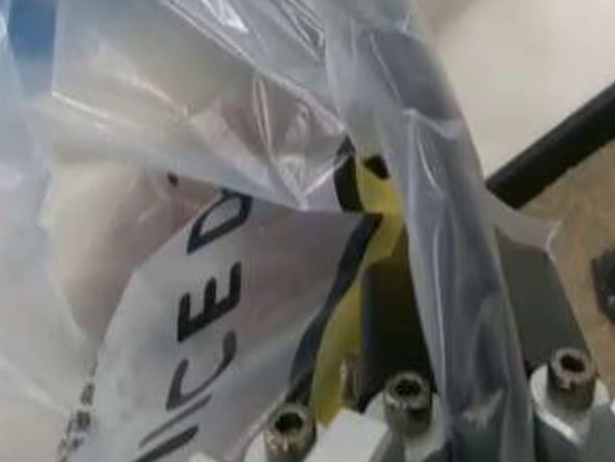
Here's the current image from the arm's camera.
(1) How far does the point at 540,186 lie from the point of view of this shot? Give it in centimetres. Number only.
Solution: 57.5
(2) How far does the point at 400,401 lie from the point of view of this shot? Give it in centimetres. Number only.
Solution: 8.7
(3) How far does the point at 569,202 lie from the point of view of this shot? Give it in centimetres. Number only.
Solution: 55.8
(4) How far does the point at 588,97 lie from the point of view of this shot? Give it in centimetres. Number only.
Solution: 51.3
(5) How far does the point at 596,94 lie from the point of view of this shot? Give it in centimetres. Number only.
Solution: 51.1
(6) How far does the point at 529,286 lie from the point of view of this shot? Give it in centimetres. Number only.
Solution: 10.6
